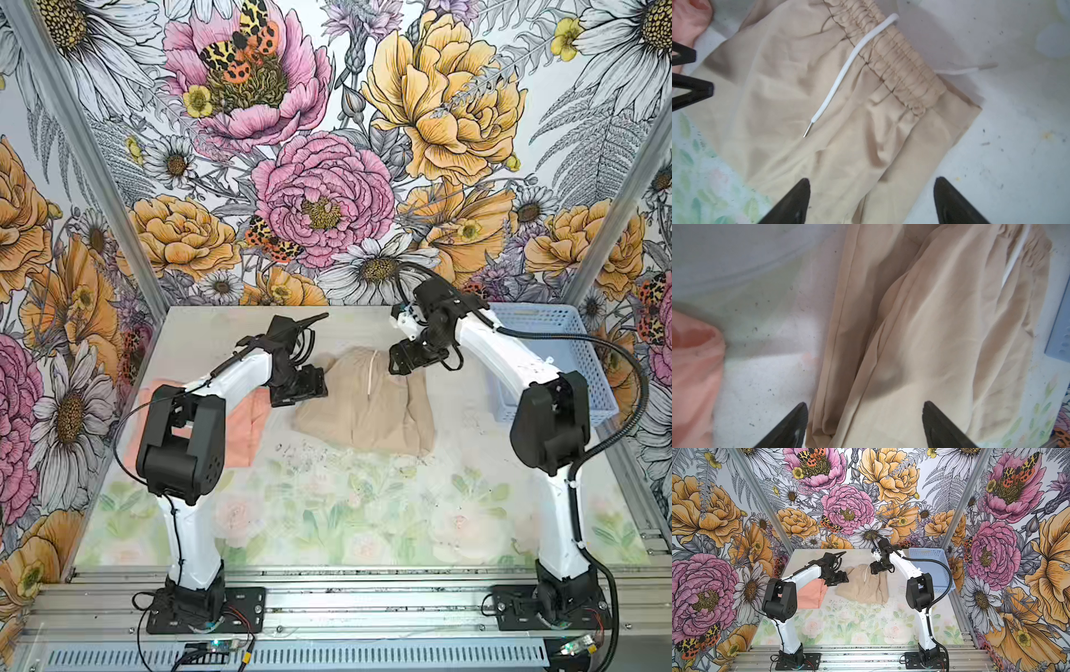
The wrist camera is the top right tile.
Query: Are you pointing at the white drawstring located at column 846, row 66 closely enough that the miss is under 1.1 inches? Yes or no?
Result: no
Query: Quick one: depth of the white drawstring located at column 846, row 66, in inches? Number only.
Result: 6.2
